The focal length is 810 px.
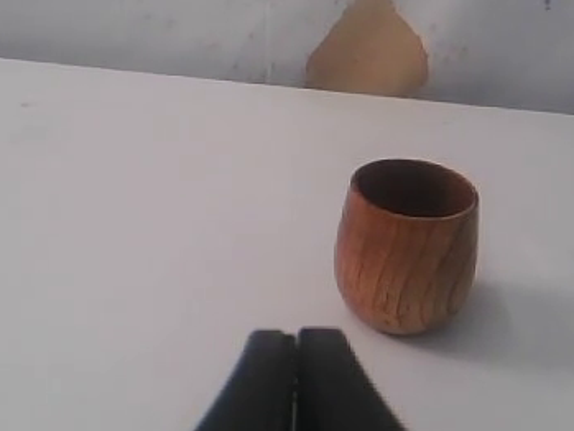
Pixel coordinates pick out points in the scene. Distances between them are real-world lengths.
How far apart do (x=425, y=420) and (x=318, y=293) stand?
4.16 inches

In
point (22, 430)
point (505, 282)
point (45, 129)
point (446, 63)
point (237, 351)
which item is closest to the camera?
point (22, 430)

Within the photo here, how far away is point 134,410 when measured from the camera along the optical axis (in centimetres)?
38.2

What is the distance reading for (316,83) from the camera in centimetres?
76.8

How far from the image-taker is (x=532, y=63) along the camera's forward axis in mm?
745

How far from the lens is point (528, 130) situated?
700 mm

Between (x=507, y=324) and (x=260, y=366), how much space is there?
1.235ft

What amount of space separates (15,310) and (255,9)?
1.318ft

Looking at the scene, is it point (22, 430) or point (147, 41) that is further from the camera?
point (147, 41)

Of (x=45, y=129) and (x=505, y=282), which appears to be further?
(x=45, y=129)

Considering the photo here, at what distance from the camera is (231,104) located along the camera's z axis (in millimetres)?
704

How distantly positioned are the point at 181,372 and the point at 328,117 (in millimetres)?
342

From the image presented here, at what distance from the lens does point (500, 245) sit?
1.741 feet

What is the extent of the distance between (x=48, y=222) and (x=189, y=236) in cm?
9.0

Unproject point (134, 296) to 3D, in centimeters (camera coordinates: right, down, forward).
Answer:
(-8.5, 4.5, 45.4)

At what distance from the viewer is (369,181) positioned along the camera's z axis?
1.408 ft

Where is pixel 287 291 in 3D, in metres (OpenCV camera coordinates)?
(0.000, 0.044, 0.469)

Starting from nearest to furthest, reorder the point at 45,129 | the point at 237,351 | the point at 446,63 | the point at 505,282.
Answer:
the point at 237,351 < the point at 505,282 < the point at 45,129 < the point at 446,63

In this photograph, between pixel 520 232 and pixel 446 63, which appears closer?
pixel 520 232

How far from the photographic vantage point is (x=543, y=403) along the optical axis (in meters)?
0.41

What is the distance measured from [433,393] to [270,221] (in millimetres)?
176

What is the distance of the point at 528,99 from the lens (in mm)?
763

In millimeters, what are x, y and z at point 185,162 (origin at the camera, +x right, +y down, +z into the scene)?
(-76, -40, 600)
